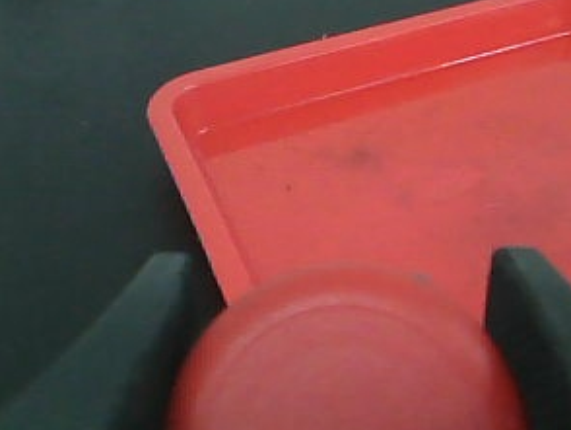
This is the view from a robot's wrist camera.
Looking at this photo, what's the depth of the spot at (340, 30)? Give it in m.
0.681
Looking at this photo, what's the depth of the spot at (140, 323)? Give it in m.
0.099
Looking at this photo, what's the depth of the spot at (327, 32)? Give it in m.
0.680
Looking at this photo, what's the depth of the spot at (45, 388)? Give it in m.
0.090
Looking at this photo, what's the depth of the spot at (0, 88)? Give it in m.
0.654
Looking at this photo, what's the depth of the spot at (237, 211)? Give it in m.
0.536
